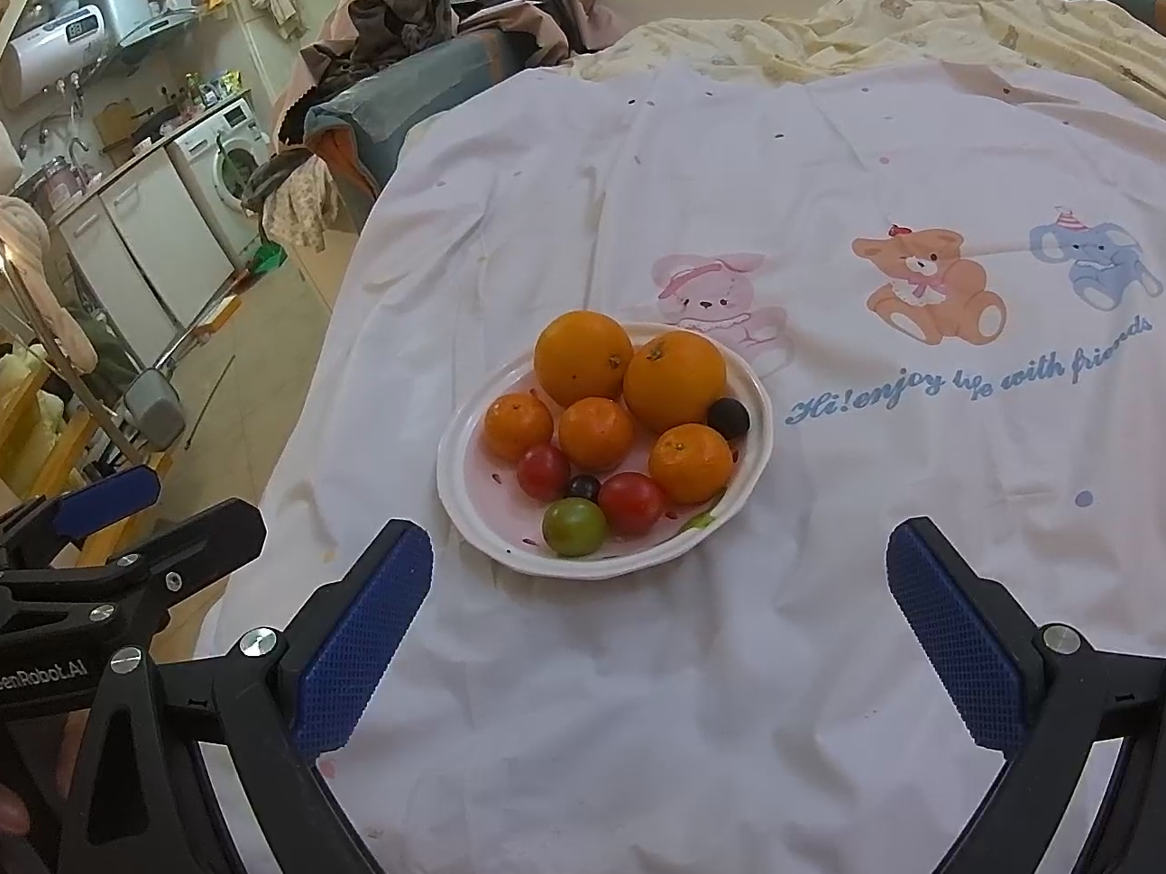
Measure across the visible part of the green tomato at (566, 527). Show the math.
Real size ≈ 3.3 cm
Edge pixels: (542, 527), (607, 527)
Apparent size = 607 - 542 = 65 px
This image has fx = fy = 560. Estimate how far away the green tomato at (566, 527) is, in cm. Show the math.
Depth = focal length · real size / apparent size = 560 · 3.3 / 65 = 28.4 cm
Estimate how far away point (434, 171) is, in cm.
55.5
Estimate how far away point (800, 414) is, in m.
0.322
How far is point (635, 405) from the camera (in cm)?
32.5
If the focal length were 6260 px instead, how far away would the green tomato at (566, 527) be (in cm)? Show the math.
Depth = focal length · real size / apparent size = 6260 · 3.3 / 65 = 317.8 cm
